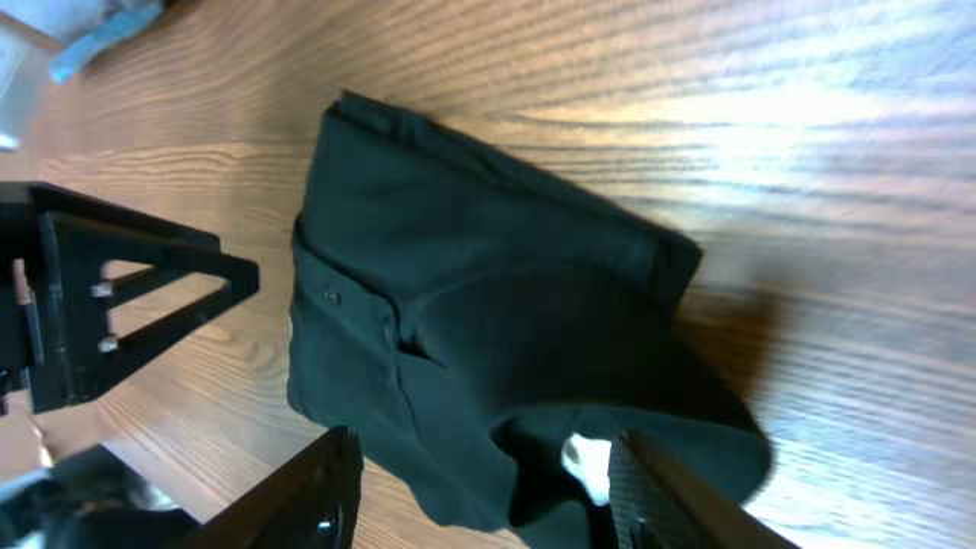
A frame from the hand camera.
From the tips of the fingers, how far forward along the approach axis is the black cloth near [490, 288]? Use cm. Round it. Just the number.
11
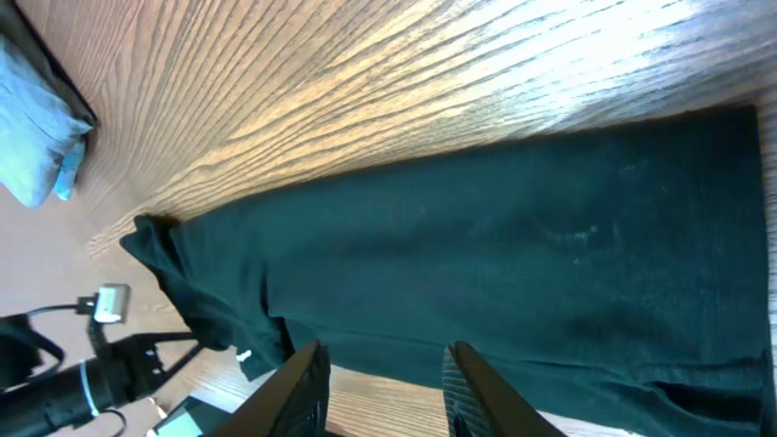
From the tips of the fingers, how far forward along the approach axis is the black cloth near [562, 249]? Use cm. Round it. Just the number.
9
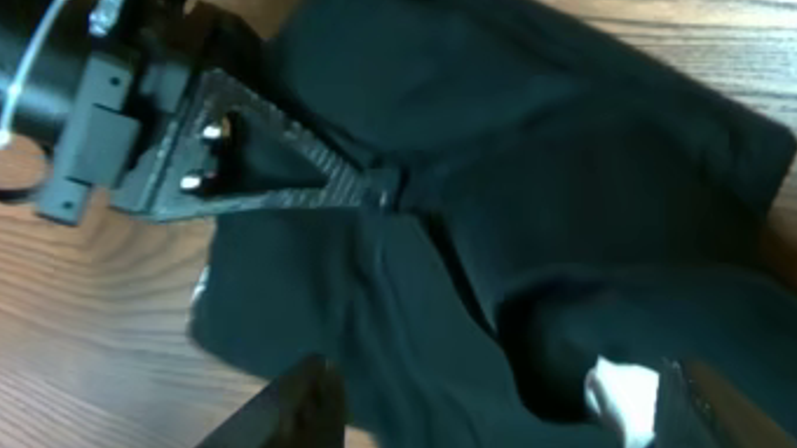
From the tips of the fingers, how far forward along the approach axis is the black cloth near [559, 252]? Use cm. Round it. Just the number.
15
